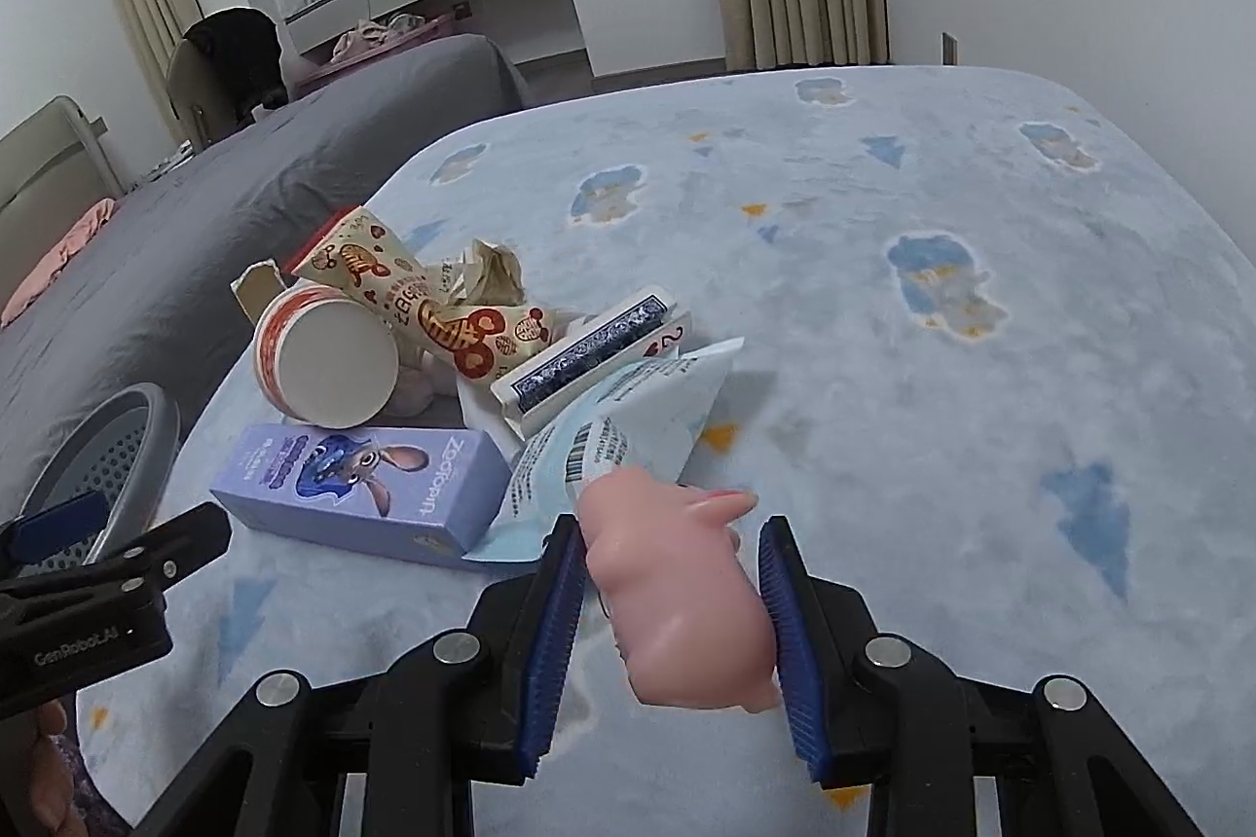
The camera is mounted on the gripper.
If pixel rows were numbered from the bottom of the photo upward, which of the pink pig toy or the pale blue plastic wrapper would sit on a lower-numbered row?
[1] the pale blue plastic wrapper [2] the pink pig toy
[2]

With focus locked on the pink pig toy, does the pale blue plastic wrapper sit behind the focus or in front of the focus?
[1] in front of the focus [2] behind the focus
[2]

